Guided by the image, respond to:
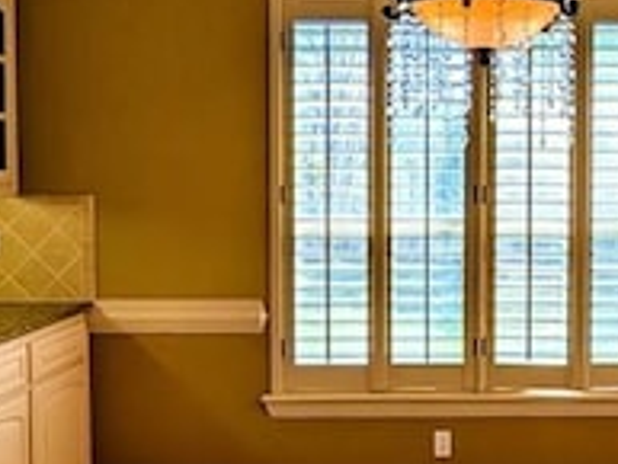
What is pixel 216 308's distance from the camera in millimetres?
4181

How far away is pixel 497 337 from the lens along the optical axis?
392 cm

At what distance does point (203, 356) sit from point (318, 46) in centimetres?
148

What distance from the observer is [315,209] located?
13.1ft

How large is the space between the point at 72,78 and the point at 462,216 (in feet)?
5.98

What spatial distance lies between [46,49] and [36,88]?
0.17m

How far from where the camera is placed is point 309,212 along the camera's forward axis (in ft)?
13.2

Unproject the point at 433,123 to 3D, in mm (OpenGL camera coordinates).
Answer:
(559, 477, -3877)

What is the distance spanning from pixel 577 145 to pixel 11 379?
7.98ft

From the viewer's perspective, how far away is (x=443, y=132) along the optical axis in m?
3.87

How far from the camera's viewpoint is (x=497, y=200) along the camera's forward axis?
384 centimetres

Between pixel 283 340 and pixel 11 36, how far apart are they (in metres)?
1.77

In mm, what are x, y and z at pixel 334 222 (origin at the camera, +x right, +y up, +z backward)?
(136, 45, -3987)

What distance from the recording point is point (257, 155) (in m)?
4.09

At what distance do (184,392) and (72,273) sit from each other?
0.72m

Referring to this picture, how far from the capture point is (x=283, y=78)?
400 centimetres

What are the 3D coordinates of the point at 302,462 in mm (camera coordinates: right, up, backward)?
(2, -1038, -4179)

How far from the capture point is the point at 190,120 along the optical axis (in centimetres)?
413
